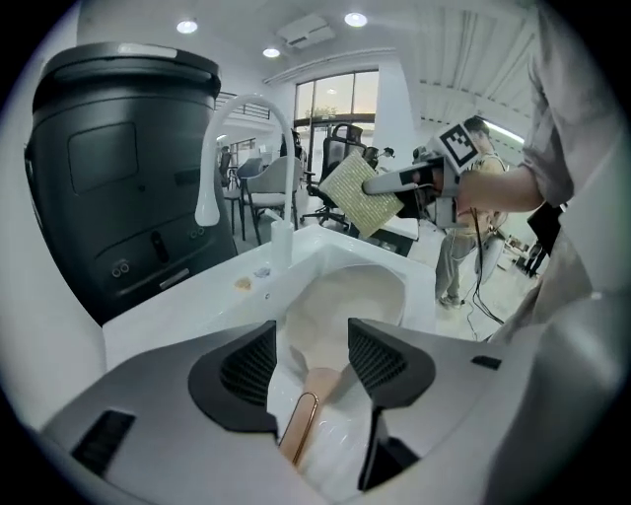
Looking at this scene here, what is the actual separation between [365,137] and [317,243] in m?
5.460

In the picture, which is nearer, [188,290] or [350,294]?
[188,290]

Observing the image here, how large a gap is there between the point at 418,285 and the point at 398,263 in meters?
0.097

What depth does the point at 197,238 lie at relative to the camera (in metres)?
0.373

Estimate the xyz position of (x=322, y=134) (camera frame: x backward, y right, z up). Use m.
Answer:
(-4.729, 0.276, 4.306)

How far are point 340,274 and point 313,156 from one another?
241.11 inches

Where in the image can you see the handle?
(301, 420)

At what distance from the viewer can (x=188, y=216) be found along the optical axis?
33.2 centimetres

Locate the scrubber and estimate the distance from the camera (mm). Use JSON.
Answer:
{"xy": [361, 194], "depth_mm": 230}

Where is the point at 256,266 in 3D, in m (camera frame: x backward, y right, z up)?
(-0.368, -0.151, -0.044)

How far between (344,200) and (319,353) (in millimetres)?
277

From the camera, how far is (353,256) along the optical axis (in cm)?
47.7

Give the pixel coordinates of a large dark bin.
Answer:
(119, 168)

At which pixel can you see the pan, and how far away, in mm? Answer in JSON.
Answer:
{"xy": [350, 295], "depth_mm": 436}

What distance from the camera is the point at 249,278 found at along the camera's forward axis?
331mm

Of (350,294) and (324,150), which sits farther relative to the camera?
(324,150)

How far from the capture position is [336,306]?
43.5cm

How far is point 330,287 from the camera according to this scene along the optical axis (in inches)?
18.66

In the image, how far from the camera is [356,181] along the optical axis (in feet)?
0.743

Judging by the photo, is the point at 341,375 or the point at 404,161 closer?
the point at 341,375

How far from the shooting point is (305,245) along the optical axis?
479mm
